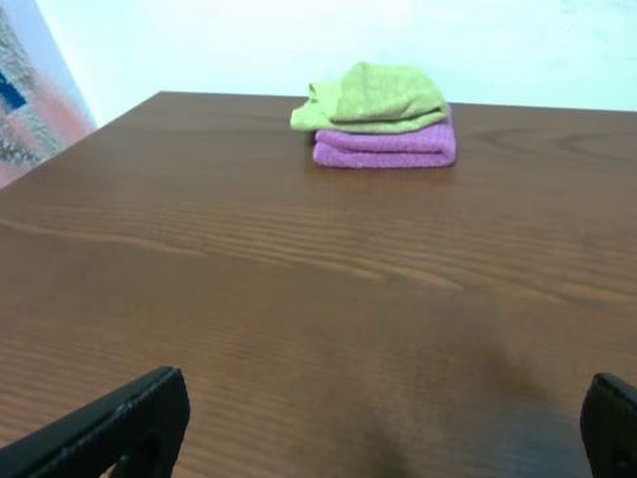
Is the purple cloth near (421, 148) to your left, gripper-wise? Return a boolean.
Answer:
false
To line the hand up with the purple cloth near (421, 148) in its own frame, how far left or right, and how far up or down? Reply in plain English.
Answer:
The gripper should go 1.7 inches to the right and 1.7 inches down.
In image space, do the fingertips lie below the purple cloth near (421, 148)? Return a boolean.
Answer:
True.
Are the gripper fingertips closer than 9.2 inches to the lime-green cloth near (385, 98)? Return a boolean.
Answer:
false
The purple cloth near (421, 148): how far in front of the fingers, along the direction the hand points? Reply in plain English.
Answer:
Roughly 15.1 inches.
